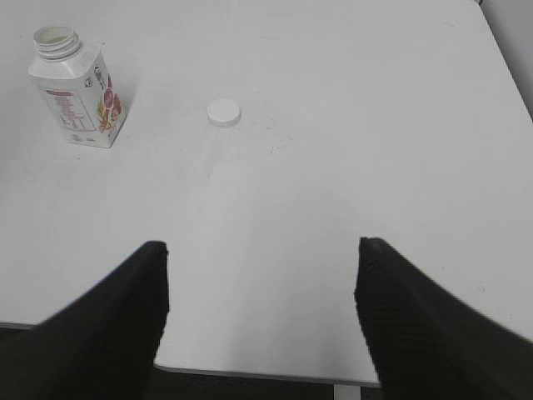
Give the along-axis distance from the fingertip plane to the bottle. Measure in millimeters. The fingertips would draw level with the bottle after a forward move of 293 mm.
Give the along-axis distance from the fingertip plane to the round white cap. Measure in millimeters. The fingertips would draw level with the round white cap after a forward move of 380 mm.
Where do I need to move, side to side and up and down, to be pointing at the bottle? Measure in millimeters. Relative to where the gripper currently aims, the bottle lies 174 mm to the left and 9 mm up.
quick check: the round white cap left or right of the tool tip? In this image, the round white cap sits on the gripper's left.
